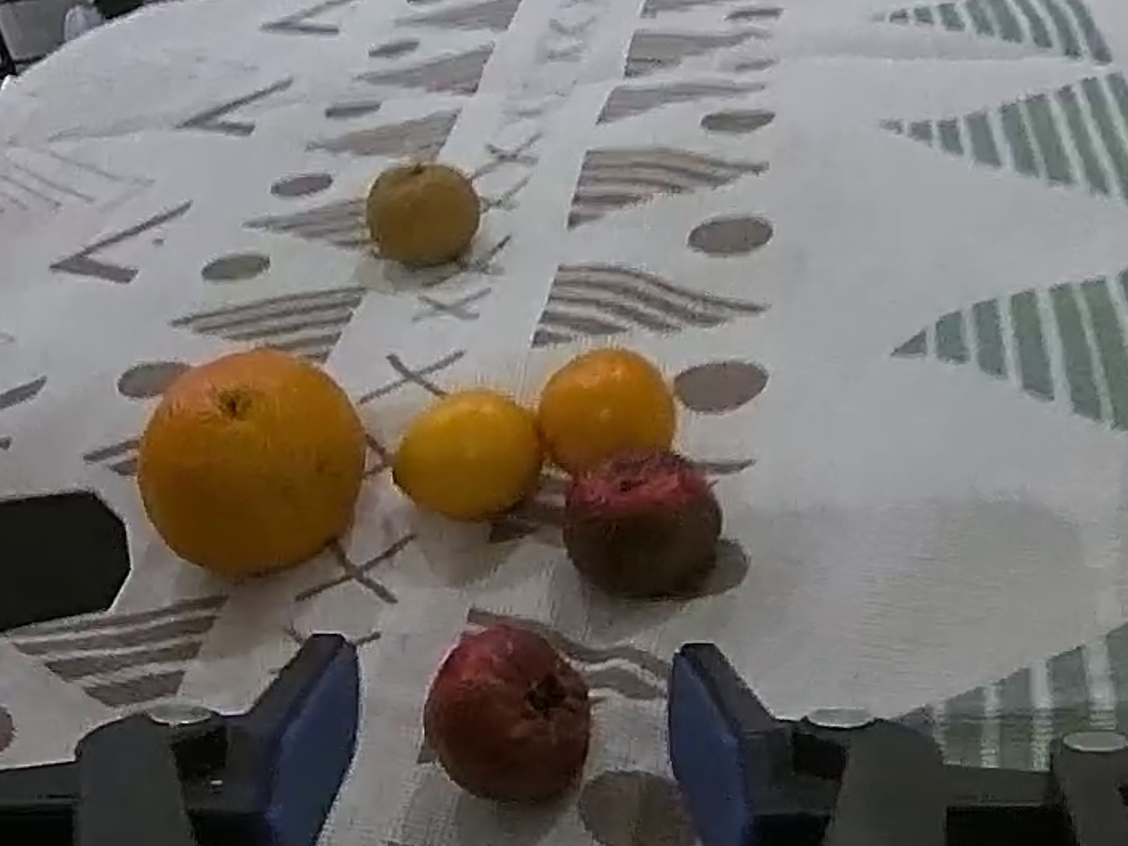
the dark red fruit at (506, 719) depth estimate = 16.0 centimetres
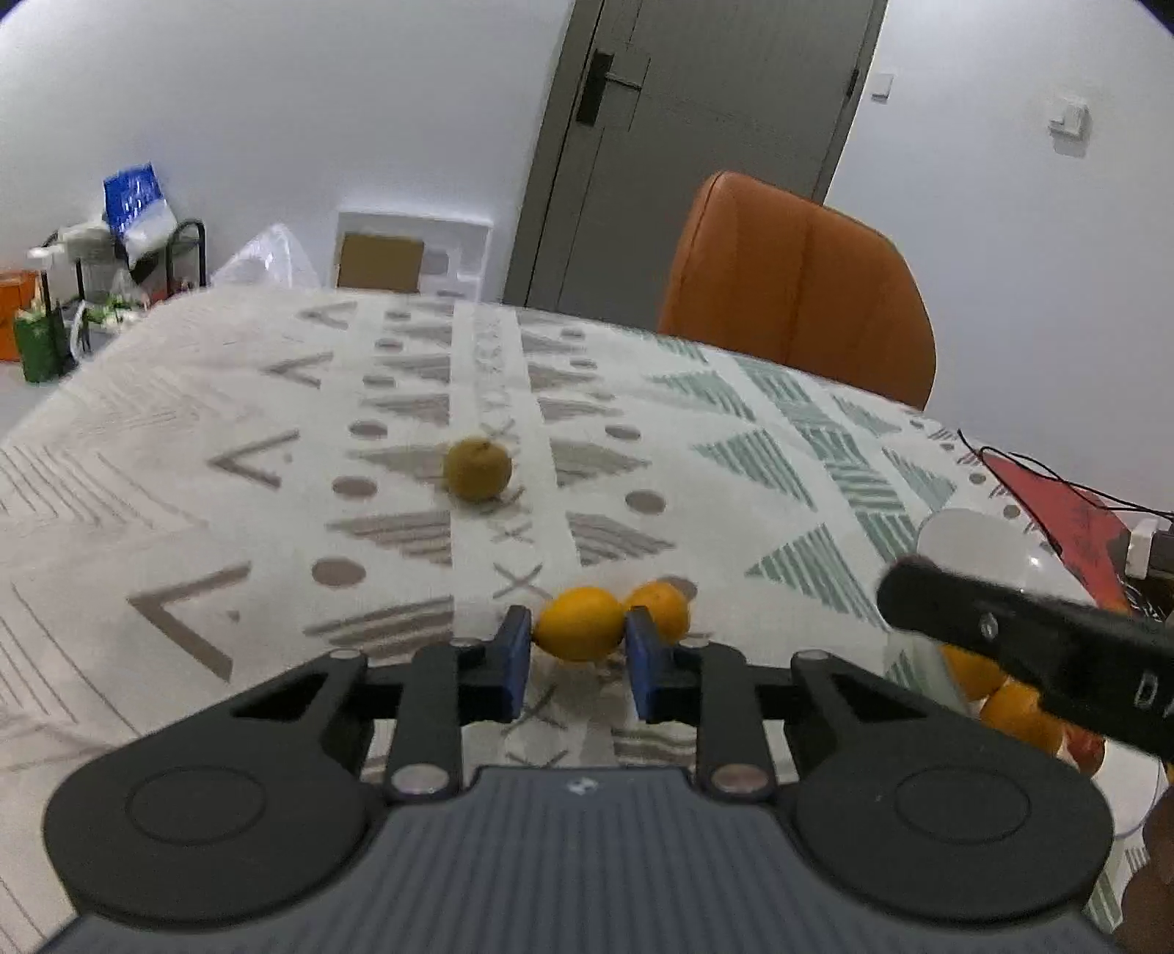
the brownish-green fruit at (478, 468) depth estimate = 21.1 centimetres
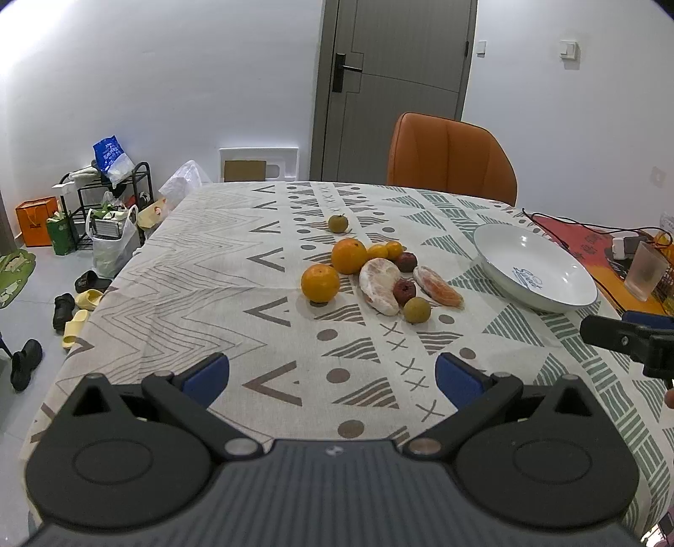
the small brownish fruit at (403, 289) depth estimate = 31.5 centimetres
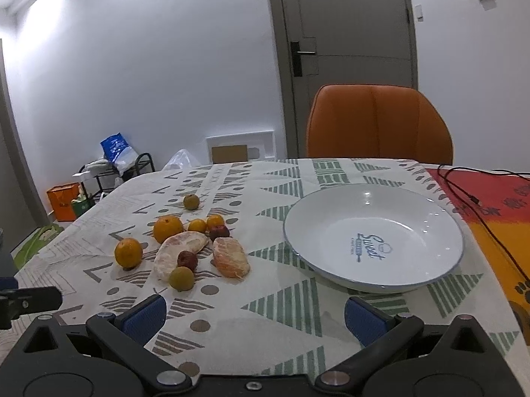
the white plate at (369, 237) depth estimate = 31.7 centimetres
